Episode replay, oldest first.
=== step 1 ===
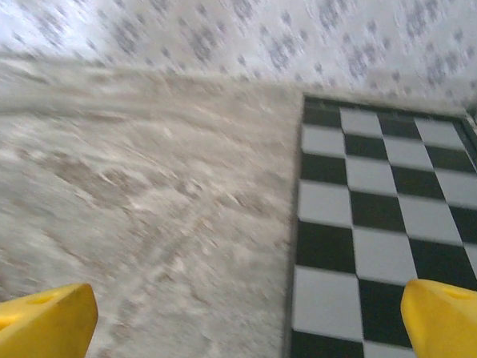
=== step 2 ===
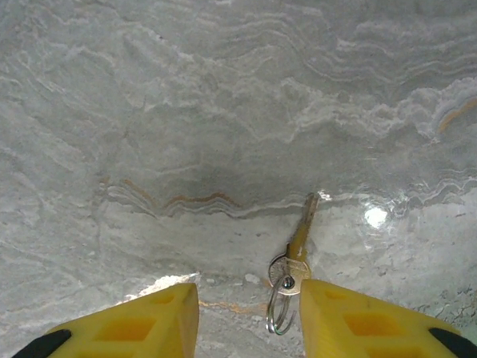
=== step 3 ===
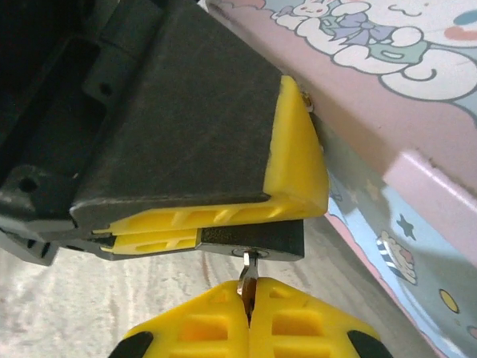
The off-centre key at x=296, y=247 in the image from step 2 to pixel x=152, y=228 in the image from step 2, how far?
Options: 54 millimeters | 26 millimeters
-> 54 millimeters
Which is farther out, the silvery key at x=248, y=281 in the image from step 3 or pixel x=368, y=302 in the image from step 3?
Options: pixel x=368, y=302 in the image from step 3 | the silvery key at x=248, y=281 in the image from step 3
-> pixel x=368, y=302 in the image from step 3
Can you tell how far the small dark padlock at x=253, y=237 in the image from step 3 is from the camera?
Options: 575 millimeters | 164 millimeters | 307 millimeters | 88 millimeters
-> 88 millimeters
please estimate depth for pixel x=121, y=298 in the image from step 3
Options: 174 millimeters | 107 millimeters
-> 174 millimeters
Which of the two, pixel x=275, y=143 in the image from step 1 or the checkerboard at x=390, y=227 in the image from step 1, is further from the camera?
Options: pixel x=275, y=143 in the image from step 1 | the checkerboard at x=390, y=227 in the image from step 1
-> pixel x=275, y=143 in the image from step 1
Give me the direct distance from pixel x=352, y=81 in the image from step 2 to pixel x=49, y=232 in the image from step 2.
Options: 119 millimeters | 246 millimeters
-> 119 millimeters
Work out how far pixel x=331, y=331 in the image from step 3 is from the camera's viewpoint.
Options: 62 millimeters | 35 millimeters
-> 62 millimeters
